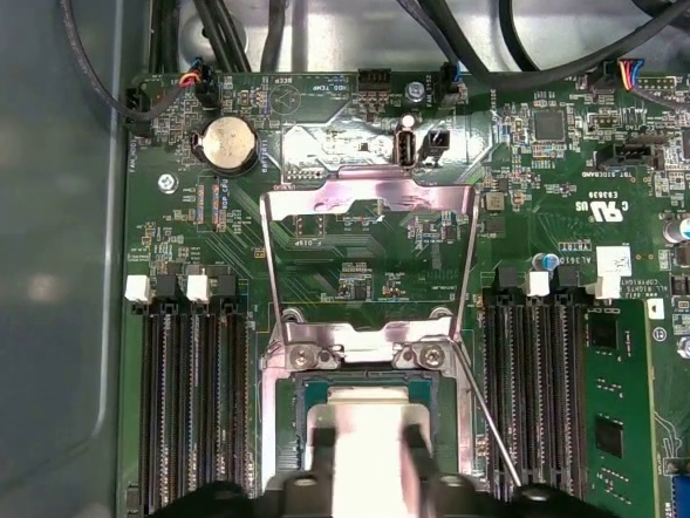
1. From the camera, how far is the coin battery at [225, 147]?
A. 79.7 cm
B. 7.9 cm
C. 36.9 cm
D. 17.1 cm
D. 17.1 cm
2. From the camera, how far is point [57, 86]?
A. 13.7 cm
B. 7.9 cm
A. 13.7 cm
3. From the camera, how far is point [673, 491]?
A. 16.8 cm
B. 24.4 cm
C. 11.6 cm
A. 16.8 cm
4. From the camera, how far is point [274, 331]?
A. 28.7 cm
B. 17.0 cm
B. 17.0 cm
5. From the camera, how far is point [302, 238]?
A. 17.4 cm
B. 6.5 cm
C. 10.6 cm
A. 17.4 cm
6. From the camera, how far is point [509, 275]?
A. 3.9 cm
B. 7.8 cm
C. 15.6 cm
C. 15.6 cm
